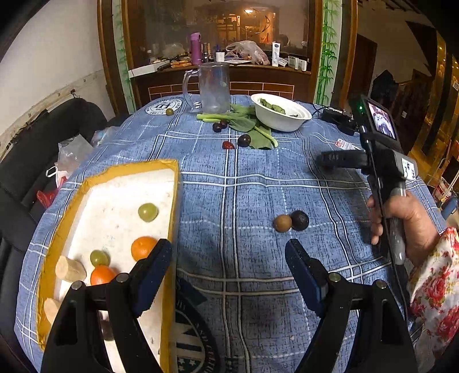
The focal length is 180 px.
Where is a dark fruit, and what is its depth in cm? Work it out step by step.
Location: (300, 220)
Endpoints: (297, 209), (302, 231)
Apparent size = √((302 − 297)² + (231 − 209)²) = 23 px
Real size ≈ 2.7 cm
Depth = focal length × real size / apparent size = 180 × 2.7 / 23 = 21.1 cm
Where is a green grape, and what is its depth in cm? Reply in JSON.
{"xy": [147, 211], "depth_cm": 20.8}
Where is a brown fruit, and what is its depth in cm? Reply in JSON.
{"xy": [283, 223], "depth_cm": 20.0}
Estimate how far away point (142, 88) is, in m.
0.986
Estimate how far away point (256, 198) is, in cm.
24.4
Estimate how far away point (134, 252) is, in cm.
16.1
